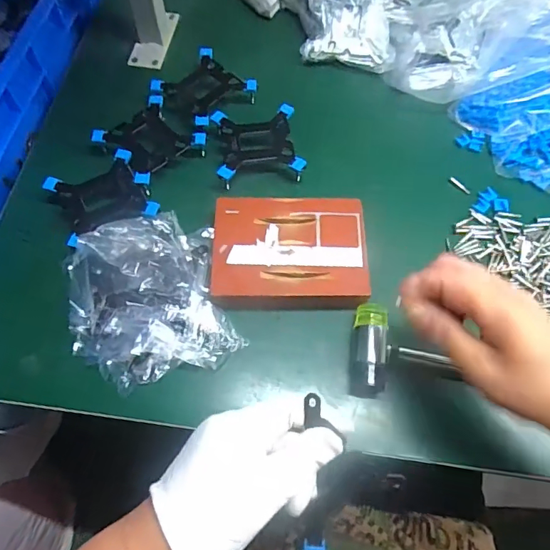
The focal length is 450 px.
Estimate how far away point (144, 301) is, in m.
0.368
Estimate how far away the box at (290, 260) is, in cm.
41.3
